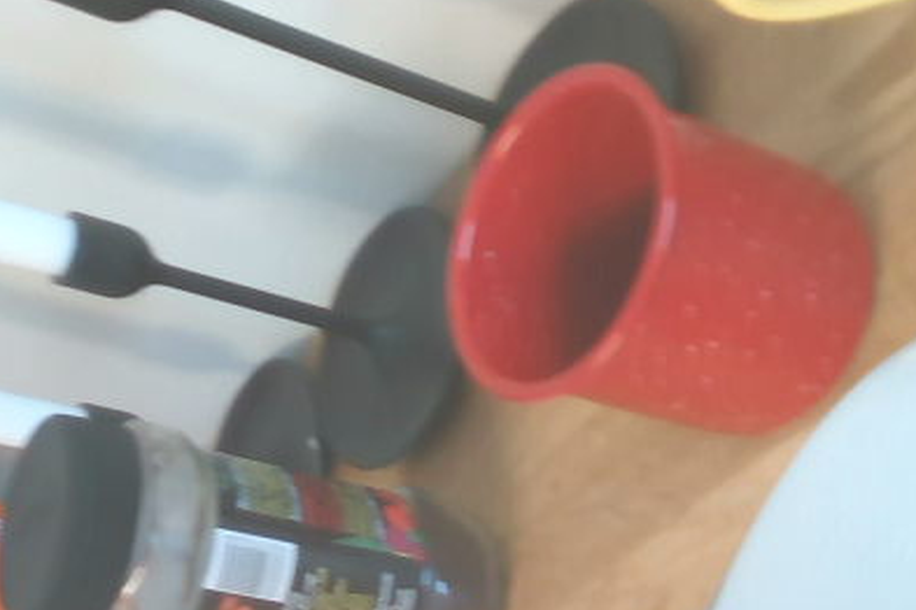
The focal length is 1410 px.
Any idea how wide the red cup is?
A: 15 centimetres B: 7 centimetres C: 33 centimetres
Answer:
B
how long is the red cup
A: 16 centimetres B: 26 centimetres C: 10 centimetres D: 7 centimetres
Answer:
C
Given the red cup and the jar, return the one farther from the camera.
A: the red cup B: the jar
Answer:
B
